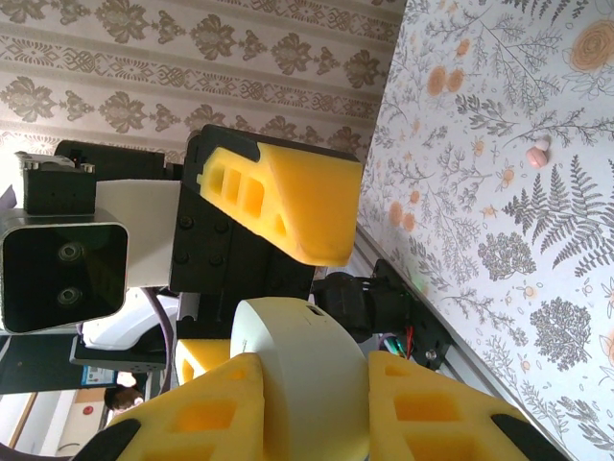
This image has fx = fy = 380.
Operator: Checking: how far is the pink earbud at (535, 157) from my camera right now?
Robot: Estimated at 35.1 centimetres.
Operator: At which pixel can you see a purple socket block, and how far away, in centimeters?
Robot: I can't answer that: there isn't a purple socket block in the photo.
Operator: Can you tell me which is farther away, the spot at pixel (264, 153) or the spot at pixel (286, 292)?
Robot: The spot at pixel (286, 292) lies farther out.
